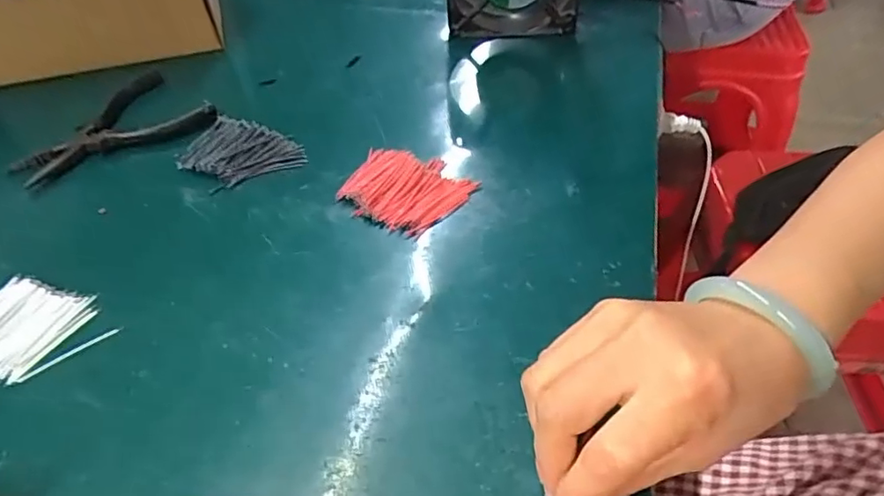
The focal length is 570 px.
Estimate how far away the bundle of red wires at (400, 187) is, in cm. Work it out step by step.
Opposite edges: (369, 151), (461, 206)
True size across the view: about 7.5 cm
Size in pixels = sqrt((461 - 369)^2 + (206 - 151)^2) = 107 px
Depth = focal length * true size / size in pixels = 570 * 7.5 / 107 = 40.0 cm
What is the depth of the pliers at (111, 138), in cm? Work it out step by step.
Opposite edges: (9, 172), (209, 103)
True size across the view: about 17.0 cm
Size in pixels = sqrt((209 - 9)^2 + (172 - 103)^2) = 212 px
Depth = focal length * true size / size in pixels = 570 * 17.0 / 212 = 45.7 cm
